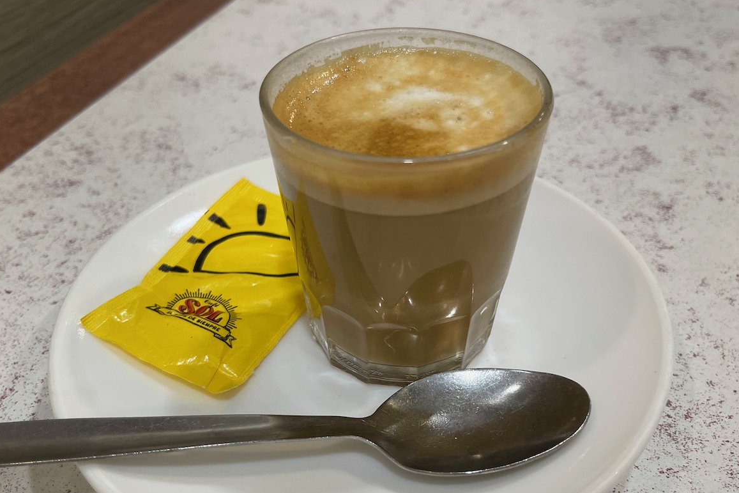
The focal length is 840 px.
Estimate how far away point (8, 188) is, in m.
0.276
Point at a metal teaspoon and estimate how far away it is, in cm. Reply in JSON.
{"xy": [395, 426], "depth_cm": 17.5}
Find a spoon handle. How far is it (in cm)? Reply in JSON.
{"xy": [111, 438], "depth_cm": 16.3}
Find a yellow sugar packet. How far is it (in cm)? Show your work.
Position in the image: (211, 295)
Edge pixels: (144, 360), (286, 224)
Apparent size = sqrt((286 - 144)**2 + (360 - 224)**2) = 197 px
Real size ~ 4.9 cm
Depth = focal length * real size / apparent size = 840 * 4.9 / 197 = 20.9 cm
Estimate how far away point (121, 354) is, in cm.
19.4
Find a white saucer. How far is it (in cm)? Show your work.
Position in the image: (347, 480)
Edge pixels: (83, 465), (667, 379)
Apparent size = sqrt((667 - 83)**2 + (465 - 379)**2) = 590 px
Real size ~ 12.2 cm
Depth = focal length * real size / apparent size = 840 * 12.2 / 590 = 17.4 cm
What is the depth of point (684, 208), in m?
0.255
